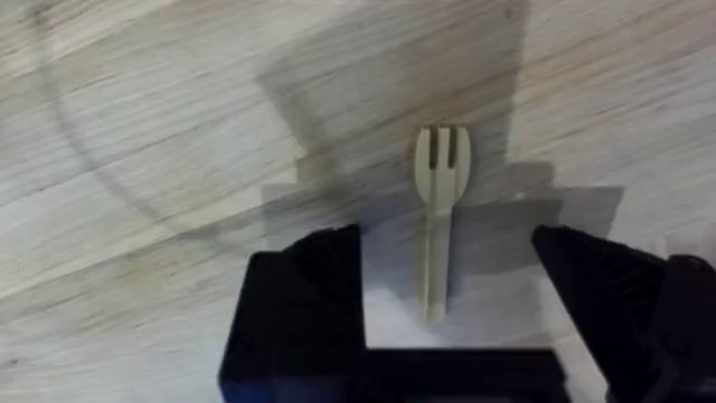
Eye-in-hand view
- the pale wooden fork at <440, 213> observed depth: 20 centimetres
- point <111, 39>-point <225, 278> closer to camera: Point <111, 39>
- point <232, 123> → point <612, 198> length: 18 centimetres
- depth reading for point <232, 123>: 18 centimetres
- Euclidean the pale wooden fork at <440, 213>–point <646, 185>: 10 centimetres
